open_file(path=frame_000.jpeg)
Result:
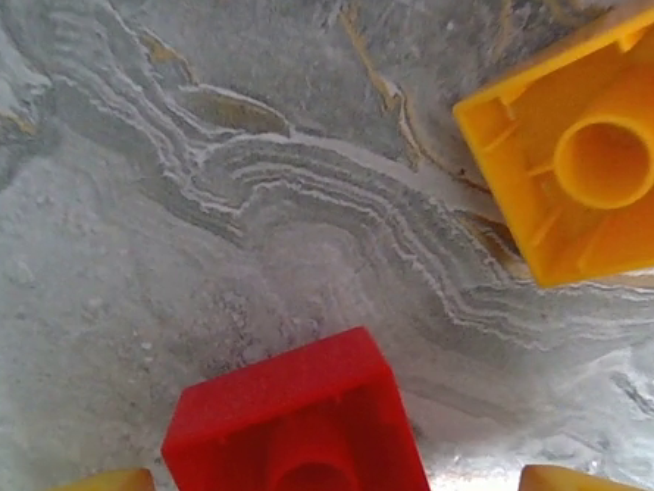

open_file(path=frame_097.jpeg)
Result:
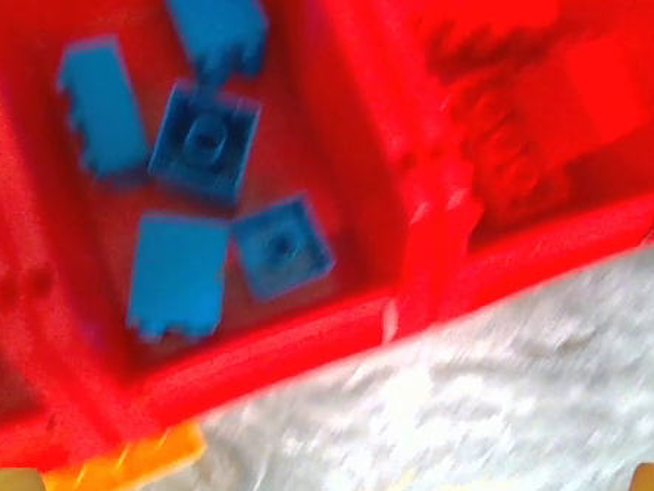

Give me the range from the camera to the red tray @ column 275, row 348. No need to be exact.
20 centimetres
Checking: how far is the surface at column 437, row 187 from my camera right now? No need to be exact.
18 centimetres
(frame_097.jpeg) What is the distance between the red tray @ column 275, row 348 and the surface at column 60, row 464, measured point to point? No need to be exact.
8 centimetres
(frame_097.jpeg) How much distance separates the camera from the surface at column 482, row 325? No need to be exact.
26 centimetres
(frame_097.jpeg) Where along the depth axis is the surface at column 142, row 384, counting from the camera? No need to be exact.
19 centimetres
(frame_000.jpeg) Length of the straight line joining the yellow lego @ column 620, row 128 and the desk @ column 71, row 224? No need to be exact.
8 centimetres
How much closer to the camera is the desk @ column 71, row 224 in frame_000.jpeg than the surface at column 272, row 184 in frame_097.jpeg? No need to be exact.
16 centimetres
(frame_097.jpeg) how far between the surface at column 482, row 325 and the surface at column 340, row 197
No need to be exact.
9 centimetres
